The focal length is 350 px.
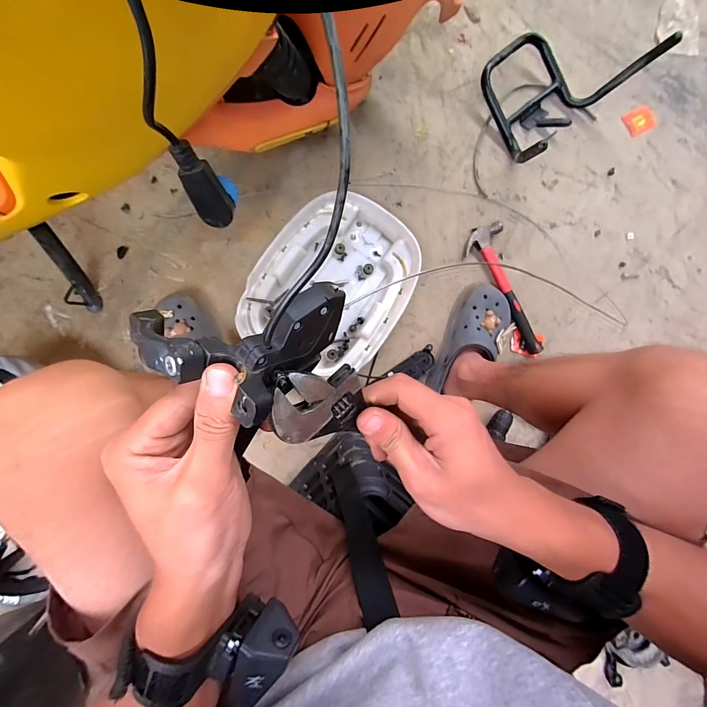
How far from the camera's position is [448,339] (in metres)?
0.679

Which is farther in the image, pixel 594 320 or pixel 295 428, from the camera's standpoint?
pixel 594 320

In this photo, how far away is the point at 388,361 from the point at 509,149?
513mm

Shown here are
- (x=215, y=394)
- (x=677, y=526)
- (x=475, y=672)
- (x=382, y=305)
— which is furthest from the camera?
(x=382, y=305)

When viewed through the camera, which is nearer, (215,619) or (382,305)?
(215,619)

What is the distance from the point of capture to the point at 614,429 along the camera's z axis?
28.2 centimetres

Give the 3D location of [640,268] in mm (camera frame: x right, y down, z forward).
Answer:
(626, -186, 756)

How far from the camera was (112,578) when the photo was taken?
0.753ft

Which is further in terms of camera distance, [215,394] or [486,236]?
[486,236]

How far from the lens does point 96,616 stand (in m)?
0.236

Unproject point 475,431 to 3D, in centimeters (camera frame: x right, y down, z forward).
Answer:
(7.3, 4.7, 20.7)

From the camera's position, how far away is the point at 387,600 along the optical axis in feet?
1.038

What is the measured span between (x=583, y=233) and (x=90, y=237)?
996mm

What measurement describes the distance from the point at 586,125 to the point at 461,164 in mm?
300

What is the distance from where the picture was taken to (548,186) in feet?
2.441

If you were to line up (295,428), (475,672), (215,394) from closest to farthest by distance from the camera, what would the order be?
(215,394) < (295,428) < (475,672)

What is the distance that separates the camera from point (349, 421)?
0.216 meters

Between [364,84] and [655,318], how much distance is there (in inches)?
30.08

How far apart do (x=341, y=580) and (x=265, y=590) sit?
8.7 centimetres

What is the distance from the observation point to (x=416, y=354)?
0.668 meters

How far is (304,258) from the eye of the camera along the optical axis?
0.675 meters

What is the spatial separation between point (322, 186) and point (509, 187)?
15.44 inches

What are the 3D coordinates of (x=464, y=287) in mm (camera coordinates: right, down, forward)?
(227, -134, 705)
